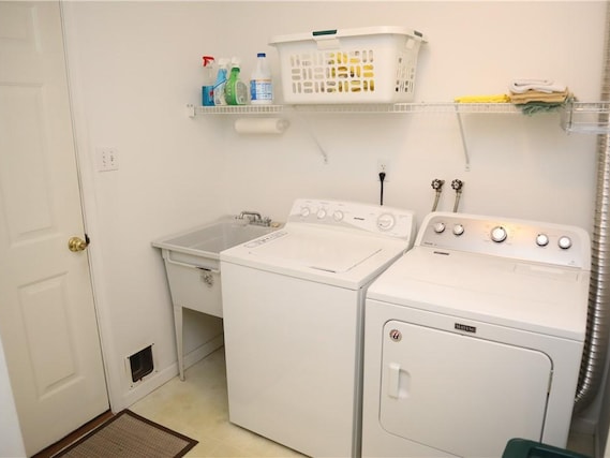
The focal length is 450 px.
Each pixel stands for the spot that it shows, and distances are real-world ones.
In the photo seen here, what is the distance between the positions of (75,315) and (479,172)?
2055mm

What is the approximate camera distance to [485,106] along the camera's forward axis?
187 centimetres

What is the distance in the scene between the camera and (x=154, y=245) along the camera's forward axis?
95.5 inches

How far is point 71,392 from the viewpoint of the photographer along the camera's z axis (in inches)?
86.4

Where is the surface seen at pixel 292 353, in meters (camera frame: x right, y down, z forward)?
(-0.05, 0.53, 1.90)

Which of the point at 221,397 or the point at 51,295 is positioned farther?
the point at 221,397

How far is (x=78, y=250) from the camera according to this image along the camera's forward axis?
2.12 m

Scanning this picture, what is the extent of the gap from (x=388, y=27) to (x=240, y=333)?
1.46 m

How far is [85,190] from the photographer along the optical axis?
2.11m

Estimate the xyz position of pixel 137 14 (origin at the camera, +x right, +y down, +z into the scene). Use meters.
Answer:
(-0.83, -1.06, 2.23)

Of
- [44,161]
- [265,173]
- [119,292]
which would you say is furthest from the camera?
[265,173]

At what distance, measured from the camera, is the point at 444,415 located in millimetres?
1594

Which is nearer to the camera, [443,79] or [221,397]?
[443,79]

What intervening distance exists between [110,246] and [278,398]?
110cm

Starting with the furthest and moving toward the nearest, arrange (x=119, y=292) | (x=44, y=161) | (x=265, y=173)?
(x=265, y=173)
(x=119, y=292)
(x=44, y=161)

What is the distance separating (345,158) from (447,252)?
81 cm

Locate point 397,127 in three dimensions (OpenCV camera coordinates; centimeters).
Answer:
(48, -52, 228)

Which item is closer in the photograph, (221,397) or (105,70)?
(105,70)

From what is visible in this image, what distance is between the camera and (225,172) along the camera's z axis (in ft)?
9.48

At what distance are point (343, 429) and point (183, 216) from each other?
1.47 meters

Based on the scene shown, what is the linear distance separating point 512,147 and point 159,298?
6.56ft

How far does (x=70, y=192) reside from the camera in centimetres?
207

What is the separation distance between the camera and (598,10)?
5.77ft
